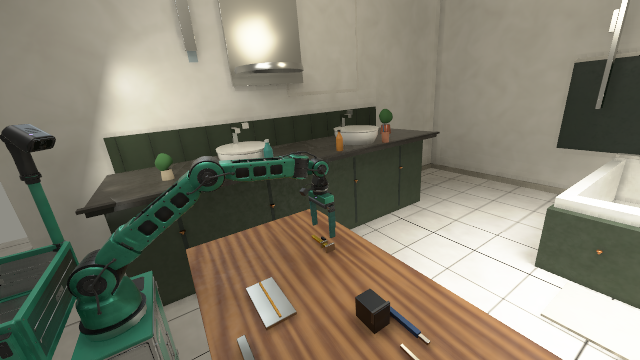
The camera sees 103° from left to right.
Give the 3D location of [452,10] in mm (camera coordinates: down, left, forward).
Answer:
(-2628, -2055, 3950)

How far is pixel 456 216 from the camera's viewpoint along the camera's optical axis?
2.98 metres

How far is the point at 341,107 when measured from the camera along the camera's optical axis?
3508mm

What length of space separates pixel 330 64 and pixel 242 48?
3.745 ft

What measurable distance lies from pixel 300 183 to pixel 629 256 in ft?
7.64

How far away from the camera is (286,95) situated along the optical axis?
304.7cm

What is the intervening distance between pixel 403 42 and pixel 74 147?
4.15 m

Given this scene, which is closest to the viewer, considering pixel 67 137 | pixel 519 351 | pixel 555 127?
pixel 519 351

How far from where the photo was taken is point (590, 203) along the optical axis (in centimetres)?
178.0

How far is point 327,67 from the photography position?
325.6cm

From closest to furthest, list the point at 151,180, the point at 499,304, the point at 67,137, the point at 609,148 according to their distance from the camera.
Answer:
the point at 499,304 < the point at 151,180 < the point at 67,137 < the point at 609,148

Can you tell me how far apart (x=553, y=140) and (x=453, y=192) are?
1346 millimetres

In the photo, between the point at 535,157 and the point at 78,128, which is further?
the point at 535,157

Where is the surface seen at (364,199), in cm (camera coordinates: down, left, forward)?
(22.1, -50.5, 288.8)

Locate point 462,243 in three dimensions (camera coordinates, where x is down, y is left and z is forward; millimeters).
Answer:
(614, -1378, 2464)

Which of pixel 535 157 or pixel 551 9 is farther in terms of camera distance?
pixel 535 157

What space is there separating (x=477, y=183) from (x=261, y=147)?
3.46 metres

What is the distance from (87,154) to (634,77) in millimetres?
5327

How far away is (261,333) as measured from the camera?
72.9 centimetres

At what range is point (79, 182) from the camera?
221.9 centimetres

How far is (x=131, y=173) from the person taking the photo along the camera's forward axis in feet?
7.27

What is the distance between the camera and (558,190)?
3327 mm

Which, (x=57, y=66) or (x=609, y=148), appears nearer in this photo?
(x=57, y=66)
